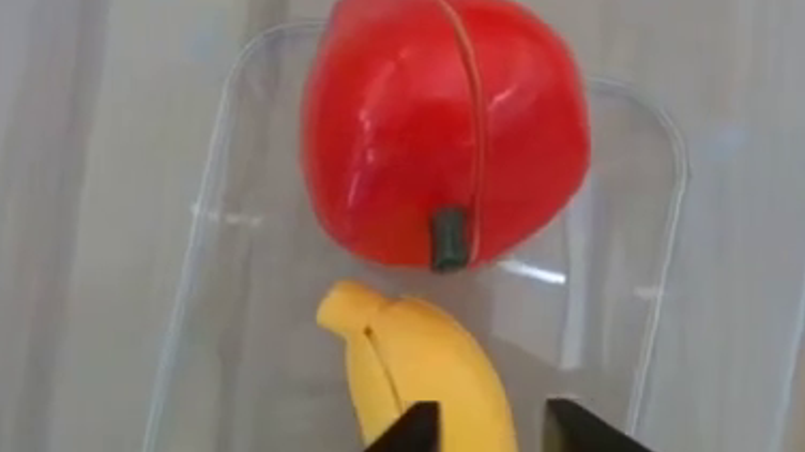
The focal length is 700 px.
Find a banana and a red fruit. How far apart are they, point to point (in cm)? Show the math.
Banana: at (416, 360), depth: about 14.2 cm
Red fruit: at (446, 142), depth: about 12.2 cm
Offset in the image plane: about 4.0 cm
Depth offset = 14.2 - 12.2 = 2.0 cm
Distance = sqrt(offset in the image plane^2 + depth offset^2) = sqrt(4.0^2 + 2.0^2) = 4.5 cm
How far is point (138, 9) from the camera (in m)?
0.178
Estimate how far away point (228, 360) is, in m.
0.175
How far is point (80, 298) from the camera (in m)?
0.175
